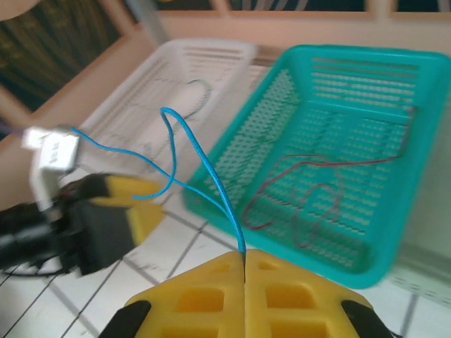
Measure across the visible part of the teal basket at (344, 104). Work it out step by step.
Real size ≈ 25.8 cm
Edge pixels: (236, 116), (419, 178)
Size in the image = sqrt((419 - 236)^2 + (178 - 116)^2) = 193 px
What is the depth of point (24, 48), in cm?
65.0
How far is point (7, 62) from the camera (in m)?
0.633
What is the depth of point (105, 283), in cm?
48.4
